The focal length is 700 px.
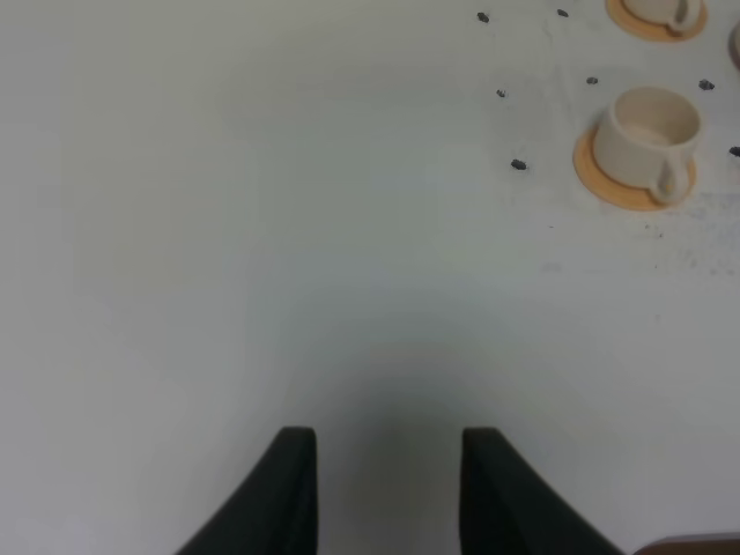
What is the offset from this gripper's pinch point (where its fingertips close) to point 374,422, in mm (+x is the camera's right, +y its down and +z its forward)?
(-4, 23, 139)

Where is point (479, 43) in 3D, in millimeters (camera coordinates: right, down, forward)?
(58, -135, 399)

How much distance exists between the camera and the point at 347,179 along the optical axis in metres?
0.334

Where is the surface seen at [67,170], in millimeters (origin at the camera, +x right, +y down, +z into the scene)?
(-145, -52, 332)

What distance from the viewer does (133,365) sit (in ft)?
0.897

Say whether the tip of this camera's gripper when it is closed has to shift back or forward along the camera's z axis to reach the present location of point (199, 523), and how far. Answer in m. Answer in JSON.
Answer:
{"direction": "forward", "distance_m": 0.116}

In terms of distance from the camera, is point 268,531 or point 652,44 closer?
point 268,531

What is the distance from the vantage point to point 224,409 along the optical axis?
0.865 feet

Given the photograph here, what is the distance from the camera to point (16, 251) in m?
0.304

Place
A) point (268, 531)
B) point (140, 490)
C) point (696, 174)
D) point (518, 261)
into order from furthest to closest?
point (696, 174)
point (518, 261)
point (140, 490)
point (268, 531)

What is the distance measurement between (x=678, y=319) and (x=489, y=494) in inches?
8.90

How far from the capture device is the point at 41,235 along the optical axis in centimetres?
30.9

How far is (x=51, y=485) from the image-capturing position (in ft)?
0.805

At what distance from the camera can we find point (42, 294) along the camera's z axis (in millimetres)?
291

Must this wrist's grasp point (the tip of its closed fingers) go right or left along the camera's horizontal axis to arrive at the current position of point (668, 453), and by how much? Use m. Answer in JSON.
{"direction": "right", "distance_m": 0.104}

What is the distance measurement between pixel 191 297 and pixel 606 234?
18.6cm

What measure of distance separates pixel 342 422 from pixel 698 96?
26.6cm

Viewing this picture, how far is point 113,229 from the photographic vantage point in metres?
0.313

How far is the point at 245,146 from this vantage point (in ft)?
1.133

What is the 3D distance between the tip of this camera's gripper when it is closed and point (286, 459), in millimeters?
26

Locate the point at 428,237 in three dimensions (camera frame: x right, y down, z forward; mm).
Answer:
(23, -20, 316)

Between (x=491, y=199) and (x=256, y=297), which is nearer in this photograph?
(x=256, y=297)

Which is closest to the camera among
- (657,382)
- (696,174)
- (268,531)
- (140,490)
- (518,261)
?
(268,531)

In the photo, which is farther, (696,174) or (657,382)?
(696,174)

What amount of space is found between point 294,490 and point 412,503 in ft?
0.520

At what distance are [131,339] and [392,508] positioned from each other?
122 millimetres

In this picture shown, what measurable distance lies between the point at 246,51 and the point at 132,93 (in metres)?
0.066
